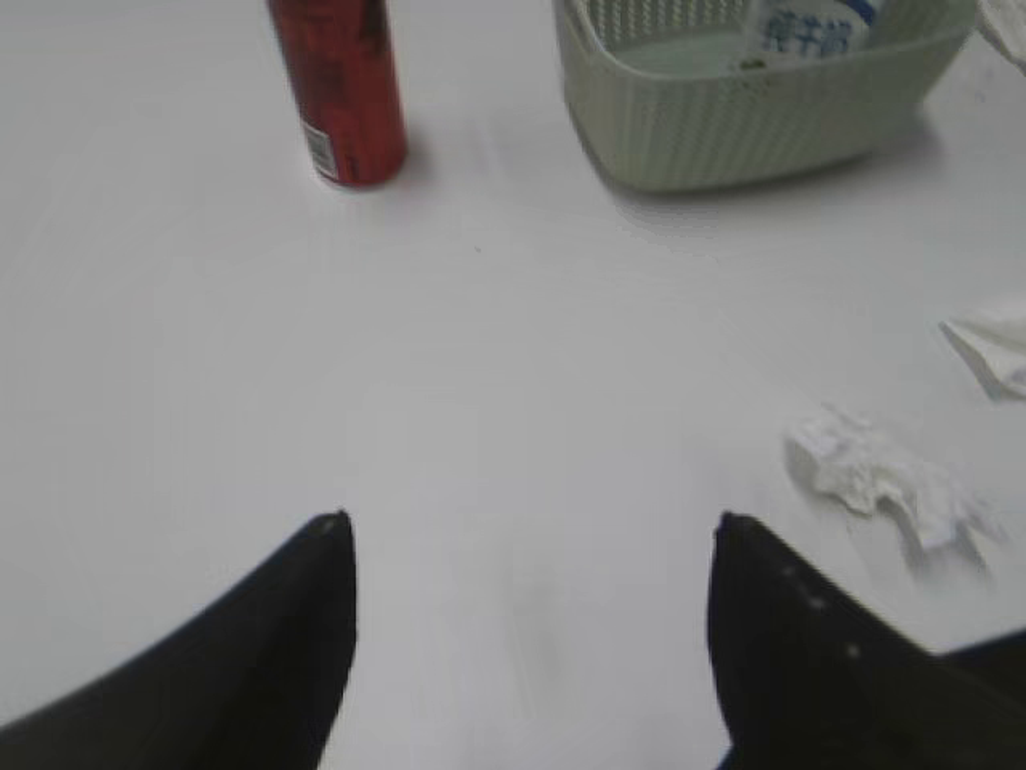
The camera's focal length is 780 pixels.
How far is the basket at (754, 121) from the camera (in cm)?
40.5
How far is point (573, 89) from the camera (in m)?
0.444
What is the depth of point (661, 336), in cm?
41.1
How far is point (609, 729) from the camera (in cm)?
31.2
